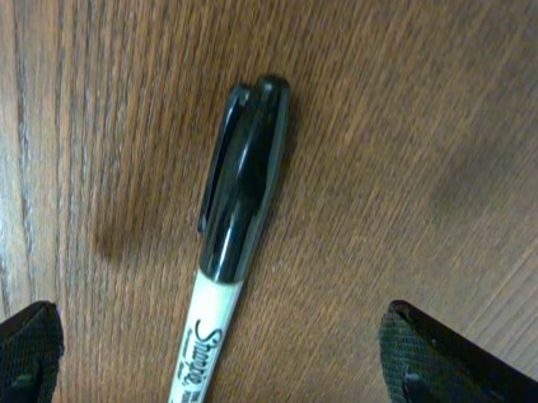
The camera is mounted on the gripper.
### How far should you strafe to line up with the black-capped white marker pen seen at (243, 173)?
Right: 0.5 centimeters

### Give the vertical distance between the gripper's pointing direction and the black-capped white marker pen seen at (243, 173) in the hand-mounted camera view.
Options: up: 3.3 centimeters | down: 3.3 centimeters
up: 3.3 centimeters

